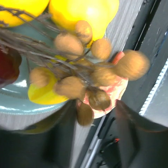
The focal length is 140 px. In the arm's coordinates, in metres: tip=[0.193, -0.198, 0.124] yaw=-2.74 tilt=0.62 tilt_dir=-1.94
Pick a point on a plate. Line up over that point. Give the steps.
Plate: pixel (11, 101)
Going straight down, the gripper lands at: (96, 101)
Error right in the picture ≈ -0.093 m
Error up in the picture ≈ -0.029 m
Picture right, in the arm's axes = (cos(yaw), sin(yaw)) = (cos(-2.74), sin(-2.74)) = (-0.920, -0.391)
Picture up, in the arm's axes = (-sin(yaw), cos(yaw)) = (0.391, -0.920)
Move = error right × picture right + error up × picture up = -0.093 × (-0.920, -0.391) + (-0.029) × (0.391, -0.920) = (0.074, 0.063) m
Target = tip + move = (0.193, -0.198) + (0.074, 0.063) = (0.267, -0.135) m
Length of the move = √(0.074² + 0.063²) = 0.097 m
Lined up before the move (within 0.02 m)? 0.097 ≥ 0.02, so no
